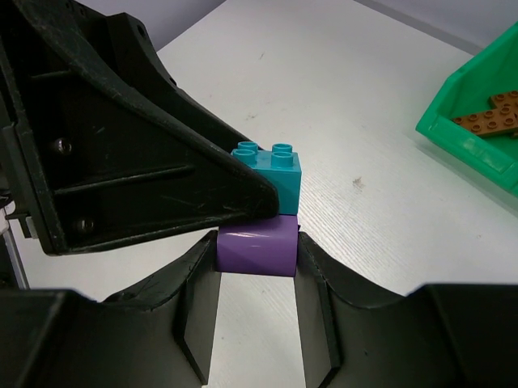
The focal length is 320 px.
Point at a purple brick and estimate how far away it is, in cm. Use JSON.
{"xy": [260, 246], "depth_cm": 12.4}
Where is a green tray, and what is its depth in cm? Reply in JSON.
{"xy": [490, 74], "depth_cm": 39.1}
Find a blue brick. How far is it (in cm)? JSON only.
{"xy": [278, 165], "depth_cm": 13.2}
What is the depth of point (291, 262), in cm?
12.4
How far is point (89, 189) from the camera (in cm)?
11.0
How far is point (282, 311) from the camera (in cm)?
35.5
